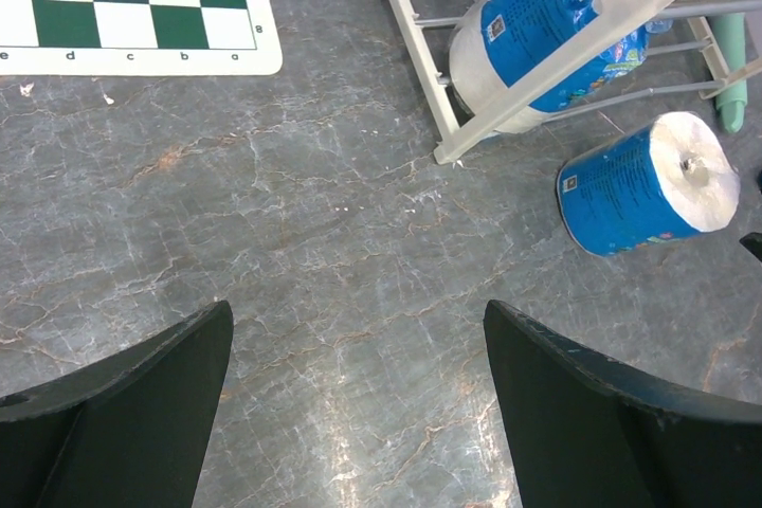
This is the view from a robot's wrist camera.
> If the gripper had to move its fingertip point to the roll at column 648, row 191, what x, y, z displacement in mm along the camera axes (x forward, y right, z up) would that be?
(221, 233, 71)
